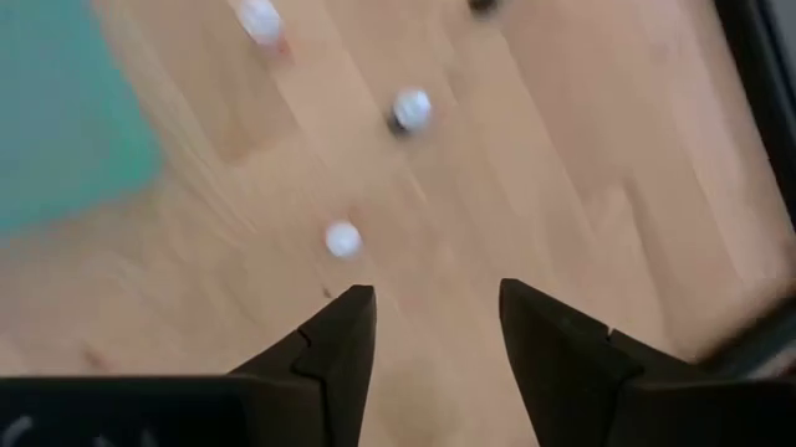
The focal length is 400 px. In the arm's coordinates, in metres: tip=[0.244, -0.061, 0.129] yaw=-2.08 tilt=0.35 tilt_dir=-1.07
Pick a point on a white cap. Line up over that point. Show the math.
White cap: at (343, 240)
Going straight down, the gripper lands at: (373, 242)
Offset right in the picture ≈ -0.018 m
Offset up in the picture ≈ 0.001 m
Picture right, in the arm's axes = (cos(yaw), sin(yaw)) = (cos(-2.08), sin(-2.08)) = (-0.487, -0.873)
Picture up, in the arm's axes = (-sin(yaw), cos(yaw)) = (0.873, -0.487)
Move = offset right × picture right + offset up × picture up = -0.018 × (-0.487, -0.873) + 0.001 × (0.873, -0.487) = (0.010, 0.015) m
Goal = tip + move = (0.244, -0.061) + (0.010, 0.015) = (0.254, -0.046) m
Length of the move = √(0.010² + 0.015²) = 0.018 m
Lined up to begin with (within 0.02 m)? 0.018 < 0.02, so yes
